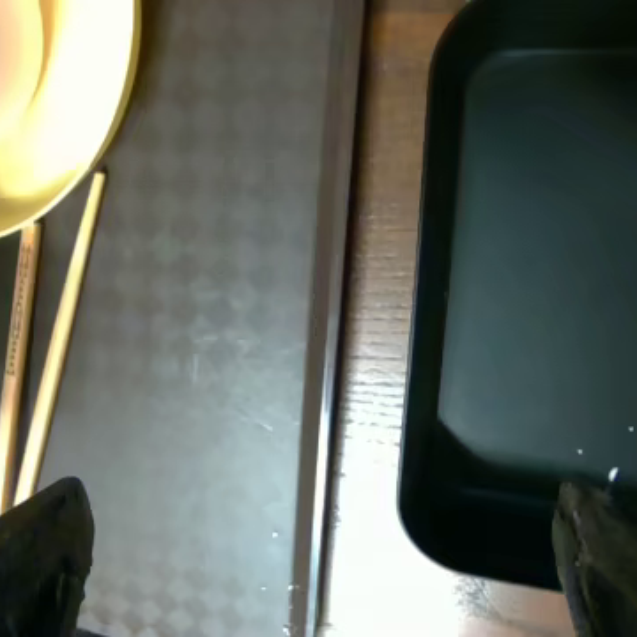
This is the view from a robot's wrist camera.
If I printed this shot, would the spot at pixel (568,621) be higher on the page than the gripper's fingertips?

No.

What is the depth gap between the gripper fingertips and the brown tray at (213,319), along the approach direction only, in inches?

6 in.

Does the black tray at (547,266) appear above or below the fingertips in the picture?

Above.

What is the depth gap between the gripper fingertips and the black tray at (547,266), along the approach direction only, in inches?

5 in.

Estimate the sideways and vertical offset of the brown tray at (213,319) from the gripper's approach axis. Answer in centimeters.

Left by 4 cm; down by 3 cm.

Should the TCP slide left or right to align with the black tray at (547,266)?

Right.

